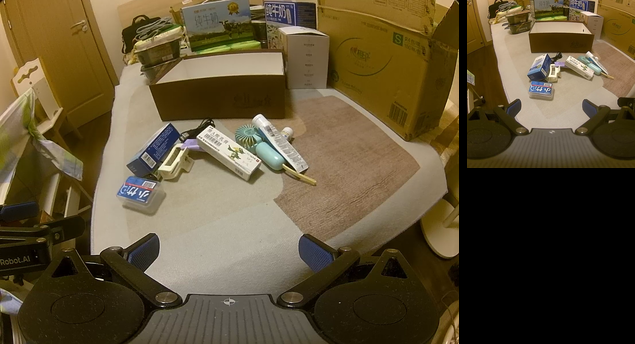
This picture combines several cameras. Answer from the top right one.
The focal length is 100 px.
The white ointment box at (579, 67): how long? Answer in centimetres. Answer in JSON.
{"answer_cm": 13}
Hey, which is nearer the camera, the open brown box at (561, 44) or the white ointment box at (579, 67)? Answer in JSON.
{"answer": "white ointment box"}
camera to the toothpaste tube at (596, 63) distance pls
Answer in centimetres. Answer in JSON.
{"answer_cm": 44}
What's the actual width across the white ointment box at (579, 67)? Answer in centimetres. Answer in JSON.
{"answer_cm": 5}
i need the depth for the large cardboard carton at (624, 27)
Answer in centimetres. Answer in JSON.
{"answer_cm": 49}
